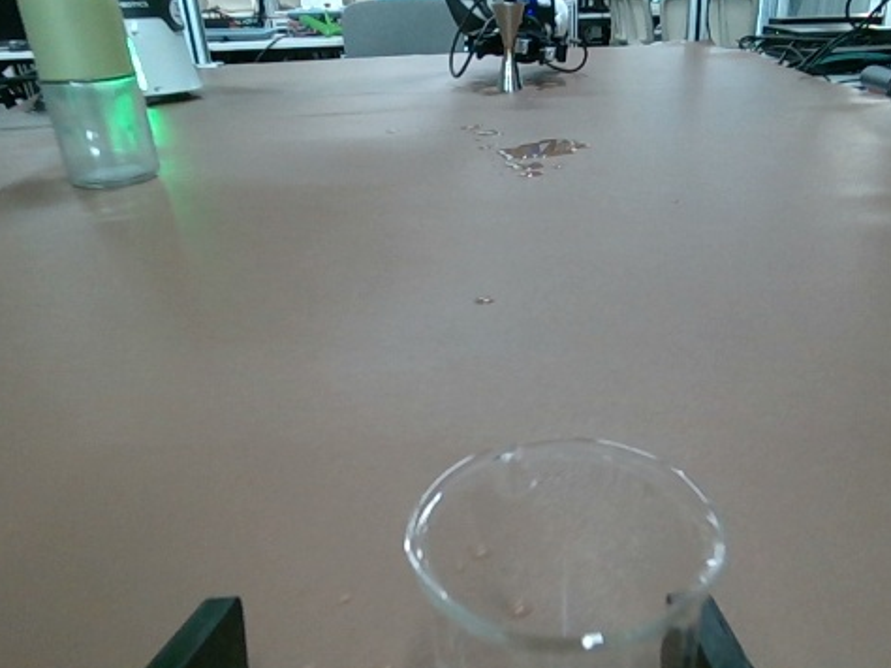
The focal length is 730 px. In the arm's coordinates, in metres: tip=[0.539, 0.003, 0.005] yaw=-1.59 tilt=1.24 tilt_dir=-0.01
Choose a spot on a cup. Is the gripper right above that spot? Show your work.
Cup: at (562, 599)
Going straight down, the gripper lands at: (463, 620)
Error right in the image ≈ 0.024 m
Error up in the image ≈ 0.012 m
Image right, in the arm's axes = (cos(yaw), sin(yaw)) = (cos(-1.59), sin(-1.59)) = (-0.019, -1.000)
Image up, in the arm's axes = (-sin(yaw), cos(yaw)) = (1.000, -0.019)
Move = error right × image right + error up × image up = 0.024 × (-0.019, -1.000) + 0.012 × (1.000, -0.019) = (0.012, -0.024) m
Goal = tip + move = (0.539, 0.003) + (0.012, -0.024) = (0.551, -0.021) m
Length of the move = √(0.012² + (-0.024)²) = 0.027 m
Lined up (within 0.02 m)? 0.027 ≥ 0.02, so no
